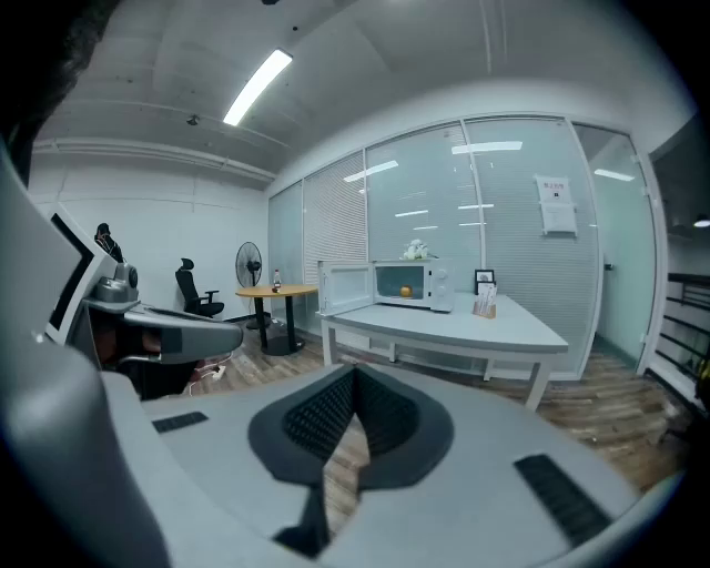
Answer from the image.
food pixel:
[406, 293]
